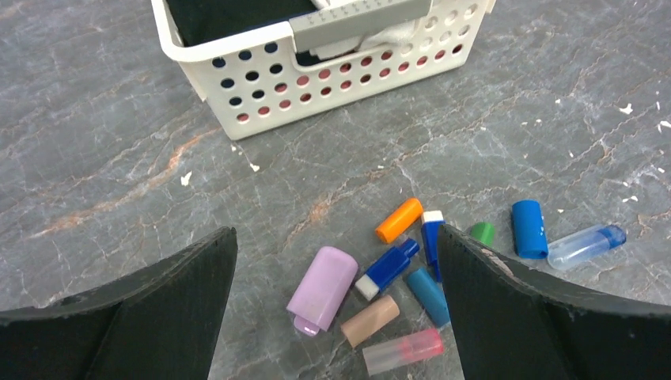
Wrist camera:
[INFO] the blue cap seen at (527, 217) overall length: 32mm
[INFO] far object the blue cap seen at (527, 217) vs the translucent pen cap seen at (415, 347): The blue cap
